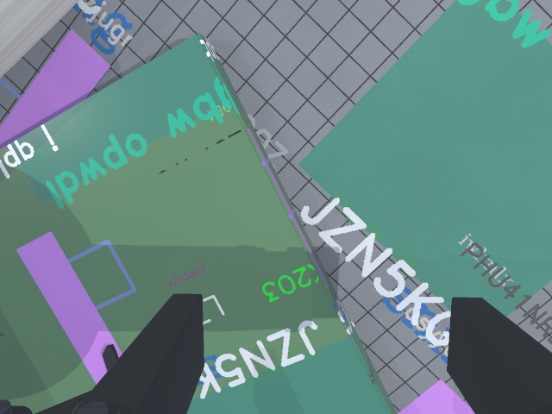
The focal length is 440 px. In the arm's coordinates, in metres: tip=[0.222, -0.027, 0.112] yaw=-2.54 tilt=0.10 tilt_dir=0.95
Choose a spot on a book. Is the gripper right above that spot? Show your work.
Book: at (161, 228)
Going straight down, the gripper lands at: (327, 266)
Error right in the picture ≈ -0.064 m
Error up in the picture ≈ 0.018 m
Picture right, in the arm's axes = (cos(yaw), sin(yaw)) = (cos(-2.54), sin(-2.54)) = (-0.824, -0.566)
Picture up, in the arm's axes = (-sin(yaw), cos(yaw)) = (0.566, -0.824)
Move = error right × picture right + error up × picture up = -0.064 × (-0.824, -0.566) + 0.018 × (0.566, -0.824) = (0.063, 0.021) m
New position = tip + move = (0.222, -0.027) + (0.063, 0.021) = (0.285, -0.006) m
Length of the move = √(0.063² + 0.021²) = 0.066 m
Lined up (within 0.02 m)? 0.066 ≥ 0.02, so no
